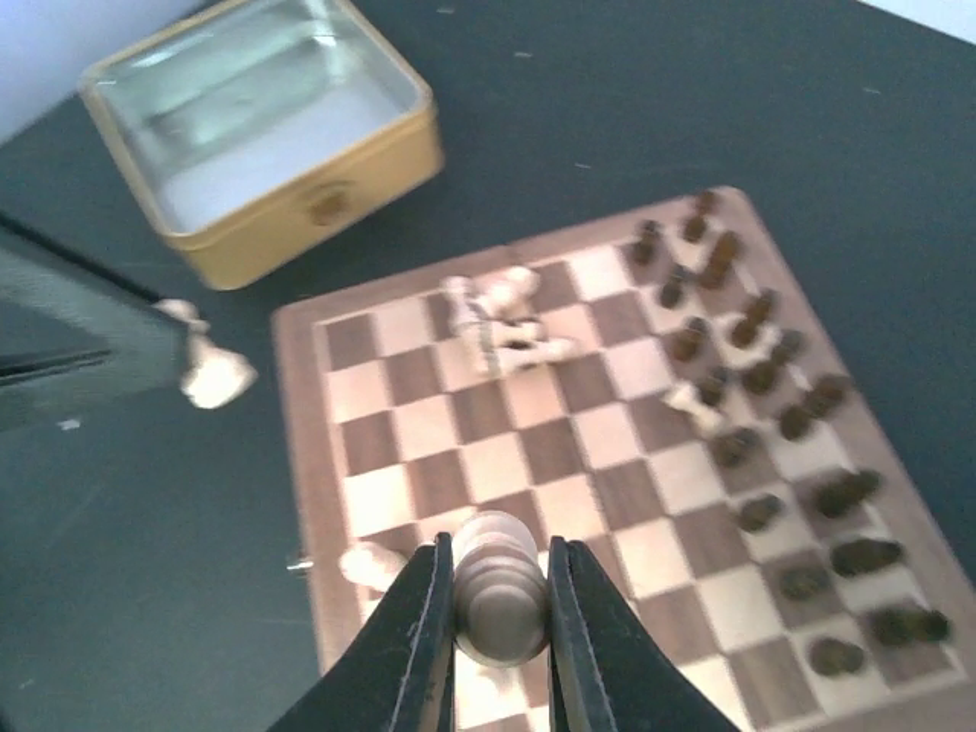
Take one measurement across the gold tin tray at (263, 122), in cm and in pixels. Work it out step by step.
Physical size ≈ 18.7 cm
Edge pixels: (134, 196), (390, 48)
Size in the image = sqrt((390 - 134)^2 + (196 - 48)^2) = 296 px
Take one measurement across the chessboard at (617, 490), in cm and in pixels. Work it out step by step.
Physical size ≈ 29.0 cm
Edge pixels: (303, 534), (893, 453)
Size in the image = sqrt((893 - 303)^2 + (534 - 453)^2) = 596 px
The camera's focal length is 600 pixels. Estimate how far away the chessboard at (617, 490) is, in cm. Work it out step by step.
Distance from the camera = focal length * physical size / size in the image = 600 * 29.0 / 596 = 29.2 cm
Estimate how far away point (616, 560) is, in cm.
27.4
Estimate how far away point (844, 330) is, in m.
0.339
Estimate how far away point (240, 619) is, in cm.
30.1
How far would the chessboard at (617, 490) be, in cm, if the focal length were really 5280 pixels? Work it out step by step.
Distance from the camera = focal length * physical size / size in the image = 5280 * 29.0 / 596 = 256.9 cm
